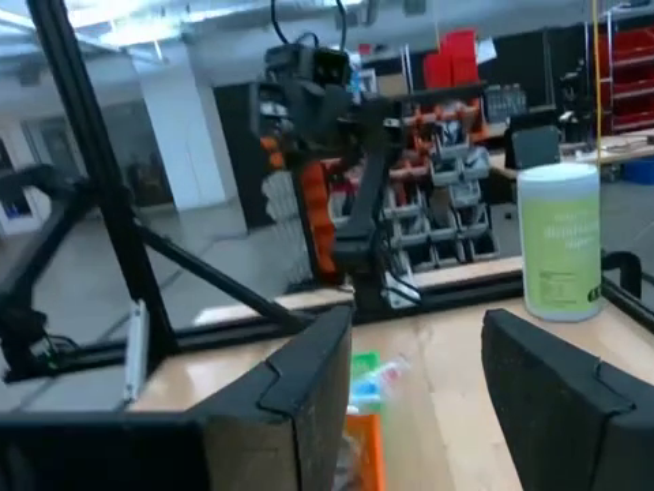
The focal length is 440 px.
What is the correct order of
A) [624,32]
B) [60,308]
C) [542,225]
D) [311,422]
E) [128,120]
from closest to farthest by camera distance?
1. [311,422]
2. [542,225]
3. [60,308]
4. [624,32]
5. [128,120]

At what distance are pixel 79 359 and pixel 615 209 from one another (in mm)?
3896

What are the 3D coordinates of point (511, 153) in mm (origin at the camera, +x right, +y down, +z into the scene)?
(922, -459, 2114)

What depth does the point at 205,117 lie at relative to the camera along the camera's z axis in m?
5.205

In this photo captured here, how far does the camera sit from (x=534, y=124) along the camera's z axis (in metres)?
2.169

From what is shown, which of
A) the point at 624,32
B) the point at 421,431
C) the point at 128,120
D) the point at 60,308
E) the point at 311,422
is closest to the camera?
the point at 311,422

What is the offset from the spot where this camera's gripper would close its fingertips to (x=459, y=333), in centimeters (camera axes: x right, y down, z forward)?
(17.5, 11.0, 52.6)

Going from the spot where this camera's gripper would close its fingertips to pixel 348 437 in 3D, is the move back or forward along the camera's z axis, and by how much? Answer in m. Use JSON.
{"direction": "forward", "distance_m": 0.294}

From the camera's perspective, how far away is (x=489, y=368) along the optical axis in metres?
0.095

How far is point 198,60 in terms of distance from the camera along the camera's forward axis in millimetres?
5073

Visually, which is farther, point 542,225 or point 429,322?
point 429,322

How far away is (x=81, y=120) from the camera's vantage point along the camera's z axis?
0.665m

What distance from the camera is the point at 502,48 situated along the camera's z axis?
4256 mm

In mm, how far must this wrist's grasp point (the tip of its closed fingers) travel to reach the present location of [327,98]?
408

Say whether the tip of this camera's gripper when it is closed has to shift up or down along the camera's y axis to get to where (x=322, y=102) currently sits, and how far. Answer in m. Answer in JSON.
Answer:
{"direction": "up", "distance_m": 0.170}

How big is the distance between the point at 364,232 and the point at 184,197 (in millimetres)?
5108

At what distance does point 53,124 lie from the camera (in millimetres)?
5026

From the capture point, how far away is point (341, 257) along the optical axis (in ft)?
2.255

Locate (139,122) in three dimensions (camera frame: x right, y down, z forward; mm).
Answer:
(-2108, -1401, 5240)

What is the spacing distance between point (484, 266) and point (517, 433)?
0.802 m

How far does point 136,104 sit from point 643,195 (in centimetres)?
529.7

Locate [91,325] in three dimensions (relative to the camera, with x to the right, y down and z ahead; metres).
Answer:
(-1.518, 0.521, 3.015)

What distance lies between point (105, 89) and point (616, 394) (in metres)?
5.970

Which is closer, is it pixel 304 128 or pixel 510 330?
pixel 510 330

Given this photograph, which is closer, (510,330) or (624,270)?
(510,330)

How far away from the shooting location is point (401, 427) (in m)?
0.473

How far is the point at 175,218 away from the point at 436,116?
403.6 centimetres
